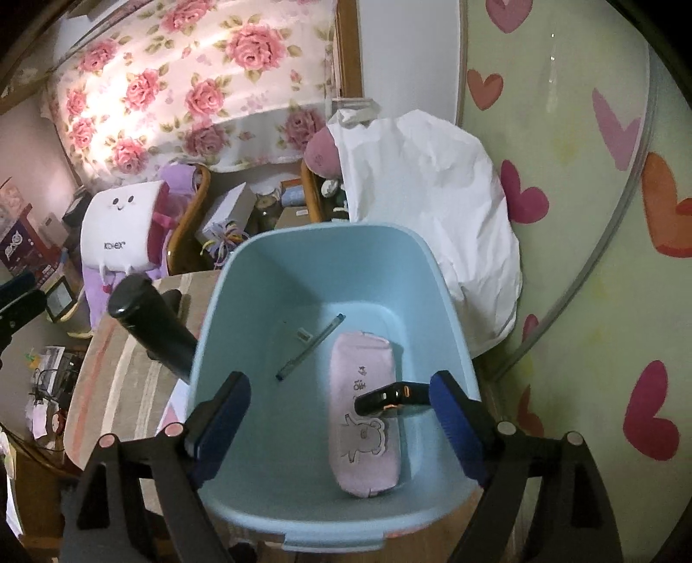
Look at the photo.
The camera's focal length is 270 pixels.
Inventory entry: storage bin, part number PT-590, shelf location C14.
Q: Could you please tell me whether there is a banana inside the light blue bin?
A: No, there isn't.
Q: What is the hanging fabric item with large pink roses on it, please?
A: A floral curtain.
Q: Which is closer to the camera if you compare the pen at 309,347 and the light blue bin at 242,277?
A: The light blue bin.
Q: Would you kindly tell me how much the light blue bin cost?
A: Sorry, the photo can't tell me its price.
Q: At what distance from the camera does the pink pencil case at 368,451 appear, in mm?
A: 269 mm.
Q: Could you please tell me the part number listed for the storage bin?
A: The part number listed for the storage bin is PT-590.
Q: Tell me how far into the scene the point at 525,335 sits, measured from the camera. Report lengths in mm.
A: 646 mm.
